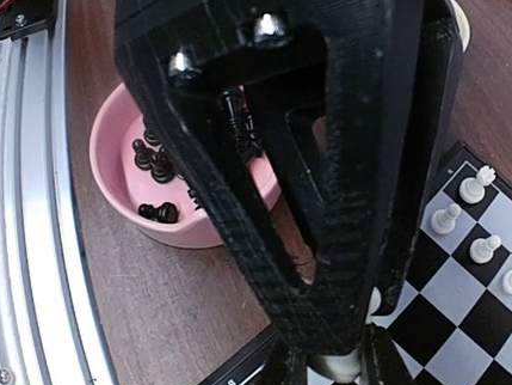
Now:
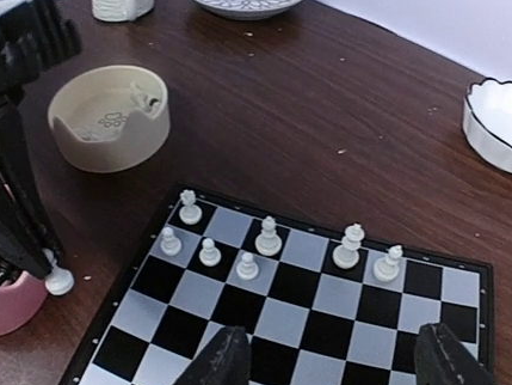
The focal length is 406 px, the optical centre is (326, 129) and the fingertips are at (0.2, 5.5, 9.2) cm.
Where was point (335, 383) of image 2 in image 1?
out of view
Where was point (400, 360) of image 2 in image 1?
out of view
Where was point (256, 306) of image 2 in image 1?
[507, 327]
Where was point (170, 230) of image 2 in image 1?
[445, 201]
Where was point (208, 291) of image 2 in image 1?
[466, 291]
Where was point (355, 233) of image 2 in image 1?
out of view
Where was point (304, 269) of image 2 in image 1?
out of view
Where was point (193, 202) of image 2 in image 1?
[489, 183]
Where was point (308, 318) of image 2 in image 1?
out of view
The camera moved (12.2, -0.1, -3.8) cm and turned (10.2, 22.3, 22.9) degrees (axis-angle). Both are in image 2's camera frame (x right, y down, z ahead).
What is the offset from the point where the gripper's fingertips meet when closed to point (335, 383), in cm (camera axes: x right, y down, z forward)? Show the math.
Match in image 1: out of view, so can't triangulate
Depth by eye: about 22.7 cm
Right of the camera: about 0.6 cm
Down from the camera: about 16.4 cm
Offset = (right, down, depth) - fingertips = (0.6, 16.4, 22.7) - (0.2, 5.5, 9.2) = (0.4, 10.9, 13.5) cm
Between the fingers? no
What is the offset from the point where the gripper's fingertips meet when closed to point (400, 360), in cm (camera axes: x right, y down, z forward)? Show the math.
Match in image 1: out of view, so can't triangulate
Depth by eye: about 24.4 cm
Right of the camera: about 5.0 cm
Down from the camera: about 15.8 cm
Offset = (right, down, depth) - fingertips = (5.0, 15.8, 24.4) - (0.2, 5.5, 9.2) = (4.8, 10.3, 15.2) cm
Between the fingers? no
